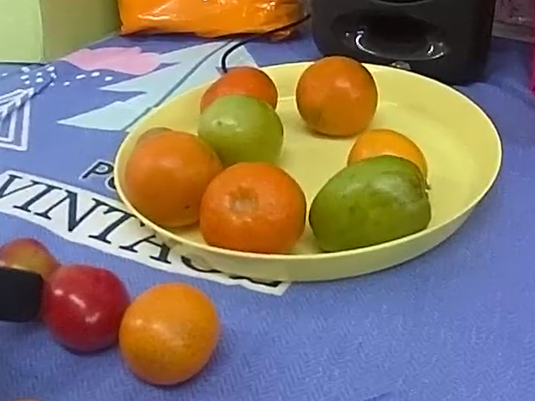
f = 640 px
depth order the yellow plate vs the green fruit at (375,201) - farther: the yellow plate
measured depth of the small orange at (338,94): 31 cm
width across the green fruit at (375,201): 3 cm
